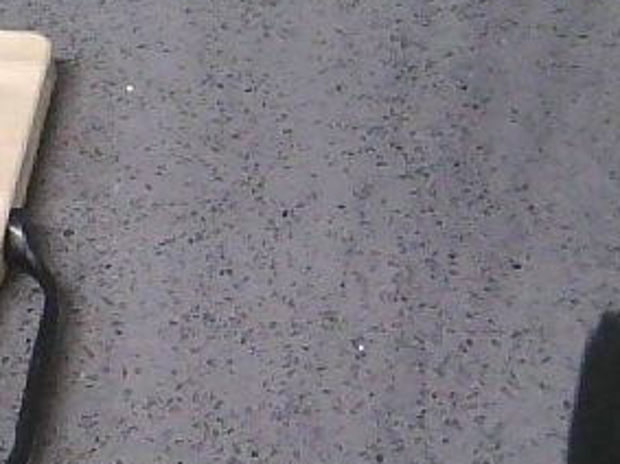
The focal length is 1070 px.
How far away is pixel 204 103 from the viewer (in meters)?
0.393

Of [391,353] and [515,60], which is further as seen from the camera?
[515,60]

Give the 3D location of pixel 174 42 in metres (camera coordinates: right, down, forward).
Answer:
(-0.053, -0.074, 0.414)

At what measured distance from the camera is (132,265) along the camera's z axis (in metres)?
0.346

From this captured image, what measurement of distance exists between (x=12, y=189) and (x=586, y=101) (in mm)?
213

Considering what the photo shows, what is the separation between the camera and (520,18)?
1.430ft

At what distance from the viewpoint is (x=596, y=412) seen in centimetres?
10.5

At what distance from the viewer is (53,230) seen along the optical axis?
1.156ft

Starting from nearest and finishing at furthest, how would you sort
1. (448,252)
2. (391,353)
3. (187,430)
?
1. (187,430)
2. (391,353)
3. (448,252)

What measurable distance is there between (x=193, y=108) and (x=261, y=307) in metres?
0.091

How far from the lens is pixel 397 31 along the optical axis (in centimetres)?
42.6

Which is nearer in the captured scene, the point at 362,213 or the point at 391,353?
the point at 391,353

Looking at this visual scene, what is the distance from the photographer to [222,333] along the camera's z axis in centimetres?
33.3

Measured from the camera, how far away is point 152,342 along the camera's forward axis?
0.329 meters

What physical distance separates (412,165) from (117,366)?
0.419ft

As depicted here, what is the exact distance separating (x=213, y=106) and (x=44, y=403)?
0.131 m

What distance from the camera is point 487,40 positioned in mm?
427

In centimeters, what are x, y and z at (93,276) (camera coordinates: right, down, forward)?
(-6.9, 1.5, 34.2)

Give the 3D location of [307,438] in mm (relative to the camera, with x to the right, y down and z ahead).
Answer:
(-1, 58, 314)

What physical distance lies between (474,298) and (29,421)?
142 millimetres

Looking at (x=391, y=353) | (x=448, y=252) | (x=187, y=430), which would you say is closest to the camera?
(x=187, y=430)

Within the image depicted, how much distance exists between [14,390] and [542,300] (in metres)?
0.165
